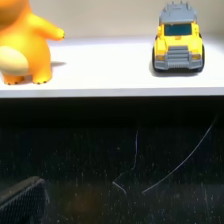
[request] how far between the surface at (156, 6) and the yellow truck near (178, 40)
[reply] Around 17.3 cm.
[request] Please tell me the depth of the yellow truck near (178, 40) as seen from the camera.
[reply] Around 30.4 cm.
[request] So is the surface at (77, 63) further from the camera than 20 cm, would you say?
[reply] Yes.
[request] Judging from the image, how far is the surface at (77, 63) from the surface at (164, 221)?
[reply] Around 25.6 cm.
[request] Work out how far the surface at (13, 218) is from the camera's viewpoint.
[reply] Around 8.3 cm.
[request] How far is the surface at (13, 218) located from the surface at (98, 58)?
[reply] Around 34.5 cm.
